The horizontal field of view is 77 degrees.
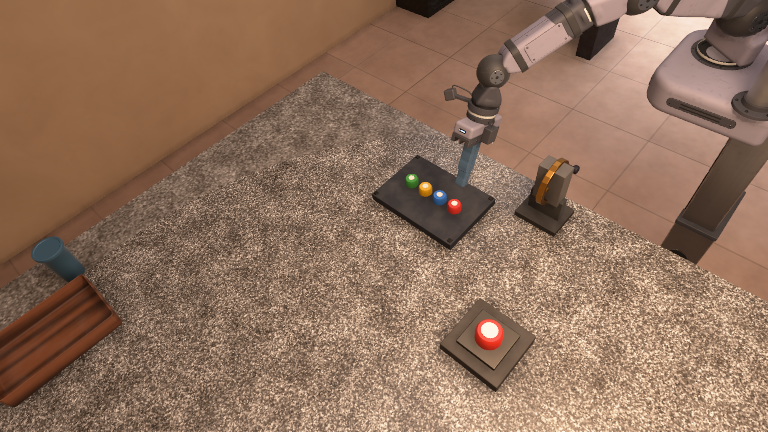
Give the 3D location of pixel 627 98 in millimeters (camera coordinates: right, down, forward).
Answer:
(1427, -689, 2818)

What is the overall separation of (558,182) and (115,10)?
221.4cm

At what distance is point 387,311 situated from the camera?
1154mm

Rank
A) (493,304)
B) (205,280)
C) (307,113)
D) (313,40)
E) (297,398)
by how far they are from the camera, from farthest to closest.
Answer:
(313,40)
(307,113)
(205,280)
(493,304)
(297,398)

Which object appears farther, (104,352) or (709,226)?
(709,226)

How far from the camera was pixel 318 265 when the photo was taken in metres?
1.254

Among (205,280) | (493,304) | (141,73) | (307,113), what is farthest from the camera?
(141,73)

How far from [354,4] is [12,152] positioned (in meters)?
2.243

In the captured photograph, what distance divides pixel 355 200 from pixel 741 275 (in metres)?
1.775

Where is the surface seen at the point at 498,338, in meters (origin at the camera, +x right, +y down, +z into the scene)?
(0.240, 0.257, 1.008)

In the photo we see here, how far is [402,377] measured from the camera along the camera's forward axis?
1052mm

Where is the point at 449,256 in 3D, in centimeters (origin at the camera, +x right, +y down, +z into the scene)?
(16.8, 10.4, 123.4)

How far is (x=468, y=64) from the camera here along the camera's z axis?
316.3 cm

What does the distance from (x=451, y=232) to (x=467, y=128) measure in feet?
1.039

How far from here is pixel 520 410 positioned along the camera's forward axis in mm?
987

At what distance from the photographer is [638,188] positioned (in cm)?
239.9

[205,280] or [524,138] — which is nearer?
[205,280]

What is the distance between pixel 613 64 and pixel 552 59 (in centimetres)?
36.9

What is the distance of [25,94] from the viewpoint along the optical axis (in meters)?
2.170

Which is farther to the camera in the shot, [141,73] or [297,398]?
[141,73]

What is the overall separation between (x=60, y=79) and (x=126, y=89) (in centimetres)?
30.5

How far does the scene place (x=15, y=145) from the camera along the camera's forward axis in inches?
88.27

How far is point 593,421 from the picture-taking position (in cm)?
96.2
